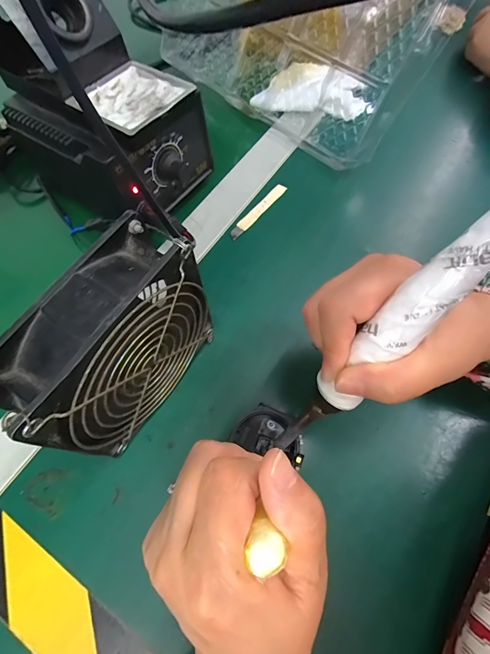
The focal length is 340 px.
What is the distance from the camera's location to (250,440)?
0.25 m

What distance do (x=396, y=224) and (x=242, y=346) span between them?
0.21 metres

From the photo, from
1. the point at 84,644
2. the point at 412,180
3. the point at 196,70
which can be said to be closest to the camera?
the point at 84,644

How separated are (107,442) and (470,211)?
39.4 cm

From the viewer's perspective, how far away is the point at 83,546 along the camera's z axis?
22.3 centimetres

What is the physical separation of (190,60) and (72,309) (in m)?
0.42

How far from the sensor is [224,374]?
0.27 m

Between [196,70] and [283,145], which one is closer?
[283,145]

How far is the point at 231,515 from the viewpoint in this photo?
0.387 feet

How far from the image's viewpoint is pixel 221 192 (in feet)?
1.16

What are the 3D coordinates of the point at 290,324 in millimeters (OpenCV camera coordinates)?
(40, -3, 293)

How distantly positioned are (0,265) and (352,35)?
0.86 metres

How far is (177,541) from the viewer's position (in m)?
0.12

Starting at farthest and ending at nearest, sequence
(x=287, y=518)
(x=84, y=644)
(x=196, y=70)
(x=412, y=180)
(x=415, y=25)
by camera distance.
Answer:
(x=196, y=70)
(x=412, y=180)
(x=415, y=25)
(x=84, y=644)
(x=287, y=518)

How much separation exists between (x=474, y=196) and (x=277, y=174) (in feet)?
0.67

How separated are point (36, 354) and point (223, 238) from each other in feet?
0.67

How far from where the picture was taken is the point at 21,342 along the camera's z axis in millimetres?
159

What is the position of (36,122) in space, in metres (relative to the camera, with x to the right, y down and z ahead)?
(-0.174, -0.170, 0.281)

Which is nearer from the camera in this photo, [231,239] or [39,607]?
[39,607]

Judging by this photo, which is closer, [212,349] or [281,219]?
[212,349]

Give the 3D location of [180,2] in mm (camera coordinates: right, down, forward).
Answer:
(-78, -393, 410)

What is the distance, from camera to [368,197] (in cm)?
34.8

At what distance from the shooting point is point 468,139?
1.233ft
